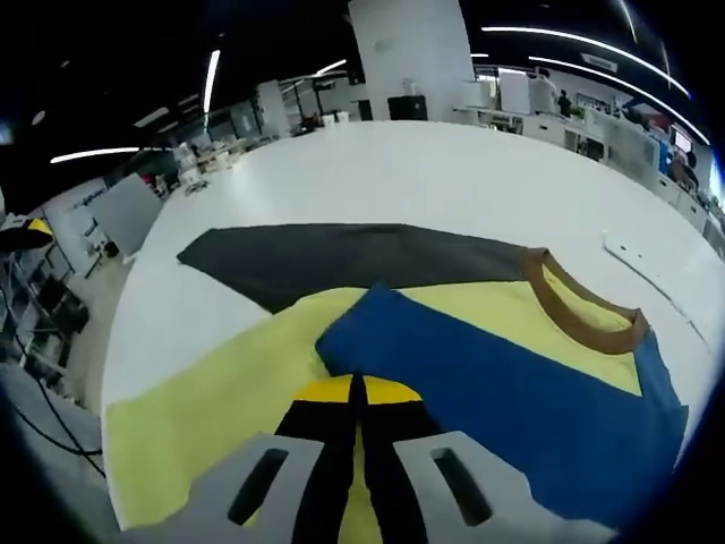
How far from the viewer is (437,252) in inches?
8.10

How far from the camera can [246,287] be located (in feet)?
0.719

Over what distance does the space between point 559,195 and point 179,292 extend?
0.552 meters

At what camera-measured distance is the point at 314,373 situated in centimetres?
13.6

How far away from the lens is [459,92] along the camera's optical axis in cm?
197.2

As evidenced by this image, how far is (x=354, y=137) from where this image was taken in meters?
0.751

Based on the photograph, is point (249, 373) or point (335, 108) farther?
point (335, 108)

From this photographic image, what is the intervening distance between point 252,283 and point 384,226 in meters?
0.150

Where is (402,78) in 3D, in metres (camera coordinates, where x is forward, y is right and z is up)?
(2.004, 0.484, 2.168)

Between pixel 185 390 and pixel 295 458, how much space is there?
14.6 centimetres

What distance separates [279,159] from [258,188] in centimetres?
30.6

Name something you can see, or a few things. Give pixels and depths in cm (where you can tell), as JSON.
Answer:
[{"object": "brown collar", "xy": [578, 306]}, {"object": "blue sleeve", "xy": [510, 392], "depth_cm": 10.1}, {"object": "dark grey template", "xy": [339, 255], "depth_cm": 22.9}]

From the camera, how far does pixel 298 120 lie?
5.176m

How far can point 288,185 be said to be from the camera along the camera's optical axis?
1.458 feet

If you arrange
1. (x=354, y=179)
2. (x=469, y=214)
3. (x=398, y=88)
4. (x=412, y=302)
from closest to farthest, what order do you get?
(x=412, y=302) → (x=469, y=214) → (x=354, y=179) → (x=398, y=88)

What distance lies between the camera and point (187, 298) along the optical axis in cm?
22.5

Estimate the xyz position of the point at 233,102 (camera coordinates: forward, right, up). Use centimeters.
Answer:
(433.0, -319.7, 432.3)

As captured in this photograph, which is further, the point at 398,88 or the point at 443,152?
the point at 398,88
